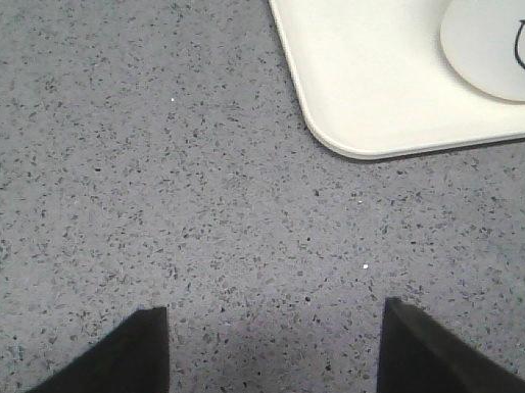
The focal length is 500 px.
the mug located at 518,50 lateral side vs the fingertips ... right
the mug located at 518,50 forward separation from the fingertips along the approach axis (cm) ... 19.0
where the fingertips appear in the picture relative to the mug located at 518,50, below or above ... below
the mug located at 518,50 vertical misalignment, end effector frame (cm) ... up by 6.4
